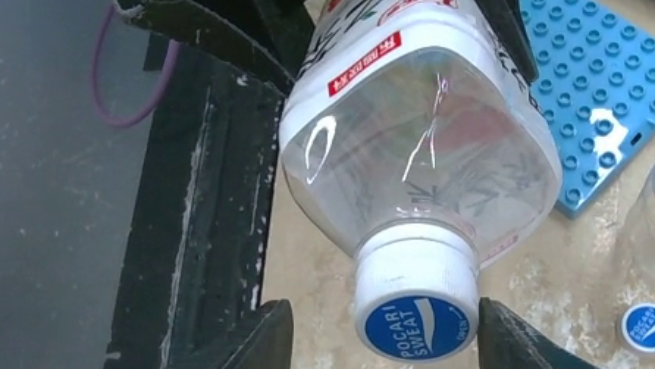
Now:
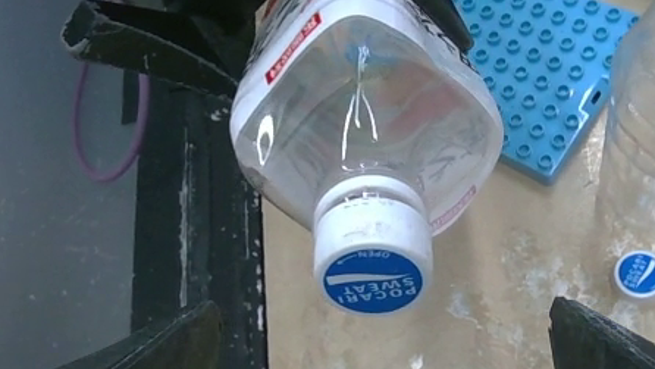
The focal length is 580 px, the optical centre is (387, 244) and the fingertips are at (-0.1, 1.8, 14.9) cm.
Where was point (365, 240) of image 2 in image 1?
[418, 287]
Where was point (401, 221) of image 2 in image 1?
[458, 275]
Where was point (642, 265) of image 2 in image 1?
[651, 319]
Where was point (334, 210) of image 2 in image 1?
[386, 251]
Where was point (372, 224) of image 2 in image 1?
[427, 273]
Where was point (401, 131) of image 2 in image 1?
[463, 175]
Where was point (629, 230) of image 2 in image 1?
[643, 279]
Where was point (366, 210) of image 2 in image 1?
[422, 259]
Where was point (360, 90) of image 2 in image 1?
[432, 127]
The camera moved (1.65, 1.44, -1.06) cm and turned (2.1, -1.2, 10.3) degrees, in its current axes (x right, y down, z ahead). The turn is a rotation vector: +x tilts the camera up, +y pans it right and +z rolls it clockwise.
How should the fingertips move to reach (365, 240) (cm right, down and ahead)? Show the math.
Match in image 1: (418, 287)
Lens distortion: small
Corrected for the turn = (418, 287) rotated by (-2.1, 1.2, -10.3) degrees = (439, 301)
Shift in x = 439 - 365 = 74 px
Pixels from centre = 439 - 387 = 52 px
Depth = (focal length * move right - pixels from centre * move ahead) / shift = (580 * 1.65 - 52 * (-1.06)) / 74 = (957 - (-55.12)) / 74 = 1012.12 / 74 = 13.7 cm
Right of the camera = (x - centre x) * depth / focal length = (365 - 387) * 13.7 / 580 = -0.5 cm
Down from the camera = (y - centre y) * depth / focal length = (240 - 244) * 13.7 / 580 = -0.1 cm
From the fingertips = (right, down, depth) - fingertips = (-0.5, -0.1, 13.7) - (-0.1, 1.8, 14.9) = (-0.4, -1.9, -1.2) cm
If I closed now, would that point be between the fingertips? no
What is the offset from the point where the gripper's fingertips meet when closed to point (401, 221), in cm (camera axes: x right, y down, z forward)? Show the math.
Match in image 1: (458, 275)
Lens distortion: small
Corrected for the turn = (458, 275) rotated by (-2.1, 1.2, -10.3) degrees = (477, 282)
Shift in x = 477 - 401 = 76 px
Pixels from centre = 477 - 387 = 90 px
Depth = (focal length * move right - pixels from centre * move ahead) / shift = (580 * 1.65 - 90 * (-1.06)) / 76 = (957 - (-95.4)) / 76 = 1052.4 / 76 = 13.8 cm
Right of the camera = (x - centre x) * depth / focal length = (401 - 387) * 13.8 / 580 = 0.3 cm
Down from the camera = (y - centre y) * depth / focal length = (221 - 244) * 13.8 / 580 = -0.5 cm
From the fingertips = (right, down, depth) - fingertips = (0.3, -0.5, 13.8) - (-0.1, 1.8, 14.9) = (0.4, -2.3, -1.1) cm
If I closed now, would that point be between the fingertips? no
